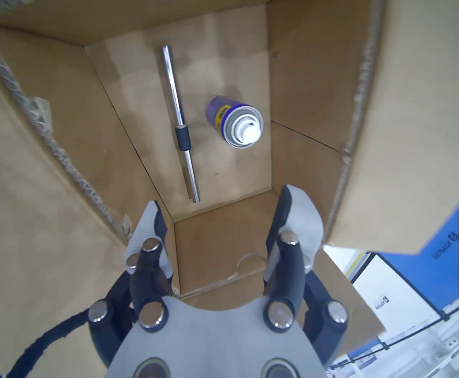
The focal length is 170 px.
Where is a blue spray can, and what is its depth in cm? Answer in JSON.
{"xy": [236, 123], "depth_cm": 17.3}
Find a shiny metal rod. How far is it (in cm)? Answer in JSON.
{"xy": [179, 121], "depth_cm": 24.2}
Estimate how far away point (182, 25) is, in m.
0.187
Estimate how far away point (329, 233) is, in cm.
24.1
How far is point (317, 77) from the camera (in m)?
0.168
